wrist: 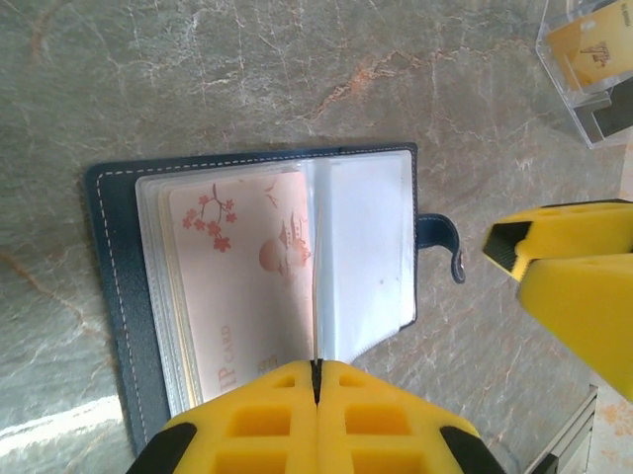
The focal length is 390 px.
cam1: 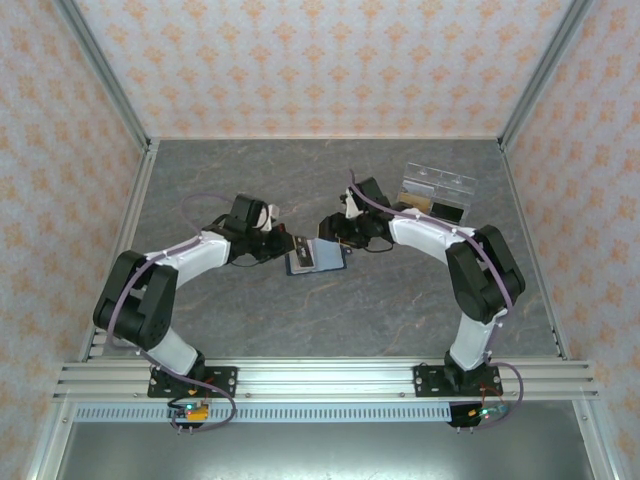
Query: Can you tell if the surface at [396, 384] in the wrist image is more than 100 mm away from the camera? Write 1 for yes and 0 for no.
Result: 1
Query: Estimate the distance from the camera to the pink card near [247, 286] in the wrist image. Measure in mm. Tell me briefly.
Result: Depth: 140 mm.
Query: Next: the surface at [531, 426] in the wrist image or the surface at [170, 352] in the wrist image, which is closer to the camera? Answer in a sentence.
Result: The surface at [170, 352] in the wrist image is in front.
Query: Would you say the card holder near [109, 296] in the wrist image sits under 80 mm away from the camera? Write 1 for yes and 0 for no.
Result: 0
